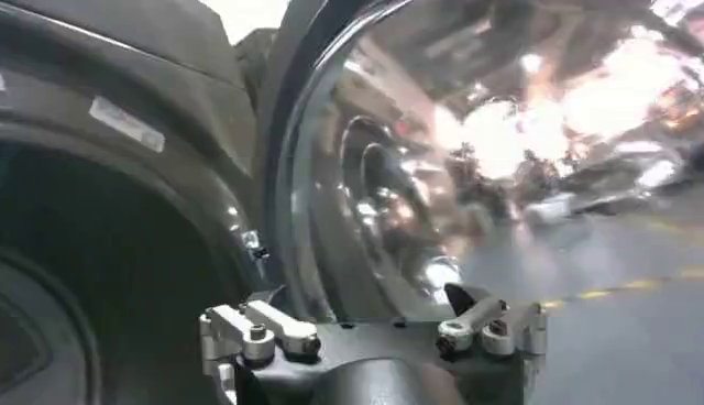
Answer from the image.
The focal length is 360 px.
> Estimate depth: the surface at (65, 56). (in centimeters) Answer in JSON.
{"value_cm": 33.5}
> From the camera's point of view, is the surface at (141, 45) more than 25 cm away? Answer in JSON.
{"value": true}
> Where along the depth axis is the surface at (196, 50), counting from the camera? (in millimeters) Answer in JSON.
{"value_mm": 492}
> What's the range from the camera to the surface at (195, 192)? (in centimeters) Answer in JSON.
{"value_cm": 41.8}
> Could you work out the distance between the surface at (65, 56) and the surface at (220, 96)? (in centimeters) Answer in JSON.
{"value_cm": 18.7}
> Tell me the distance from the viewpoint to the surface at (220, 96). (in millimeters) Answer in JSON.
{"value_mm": 501}
